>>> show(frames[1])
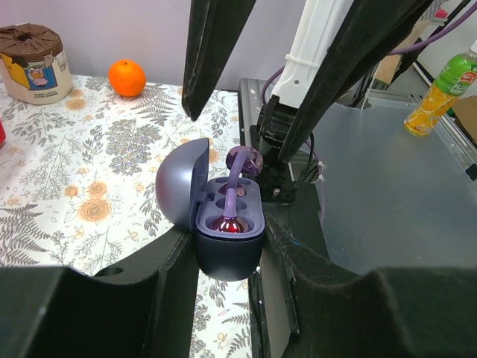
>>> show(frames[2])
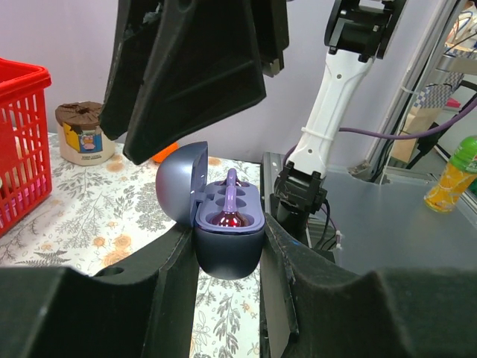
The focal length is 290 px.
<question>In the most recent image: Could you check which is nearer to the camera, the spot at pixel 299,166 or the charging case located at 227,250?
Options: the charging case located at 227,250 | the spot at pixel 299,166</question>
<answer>the charging case located at 227,250</answer>
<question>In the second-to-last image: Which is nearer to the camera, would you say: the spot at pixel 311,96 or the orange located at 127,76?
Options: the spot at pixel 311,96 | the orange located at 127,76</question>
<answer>the spot at pixel 311,96</answer>
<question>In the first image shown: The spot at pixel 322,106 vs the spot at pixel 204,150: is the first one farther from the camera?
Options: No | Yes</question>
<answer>No</answer>
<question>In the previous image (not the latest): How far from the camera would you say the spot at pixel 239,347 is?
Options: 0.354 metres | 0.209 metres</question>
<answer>0.354 metres</answer>
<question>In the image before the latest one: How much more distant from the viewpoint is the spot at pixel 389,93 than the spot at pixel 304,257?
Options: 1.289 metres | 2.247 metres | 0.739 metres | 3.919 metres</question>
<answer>0.739 metres</answer>
